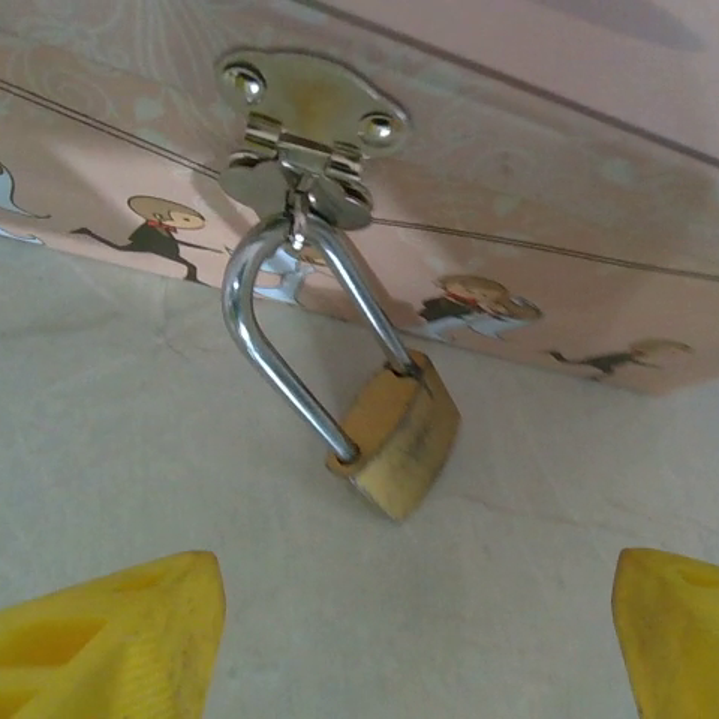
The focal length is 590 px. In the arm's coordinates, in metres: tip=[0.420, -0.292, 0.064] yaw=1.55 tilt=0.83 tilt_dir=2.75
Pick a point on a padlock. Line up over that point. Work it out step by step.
Padlock: at (399, 441)
Going straight down, the gripper lands at: (348, 574)
Error right in the image ≈ 0.002 m
Error up in the image ≈ 0.026 m
Image right, in the arm's axes = (cos(yaw), sin(yaw)) = (cos(1.55), sin(1.55)) = (0.021, 1.000)
Image up, in the arm's axes = (-sin(yaw), cos(yaw)) = (-1.000, 0.021)
Move = error right * image right + error up * image up = 0.002 * (0.021, 1.000) + 0.026 * (-1.000, 0.021) = (-0.026, 0.003) m
Target = tip + move = (0.420, -0.292) + (-0.026, 0.003) = (0.394, -0.289) m
Length of the move = sqrt((-0.026)^2 + 0.003^2) = 0.026 m
Lined up already (within 0.02 m)? 0.026 >= 0.02, so no
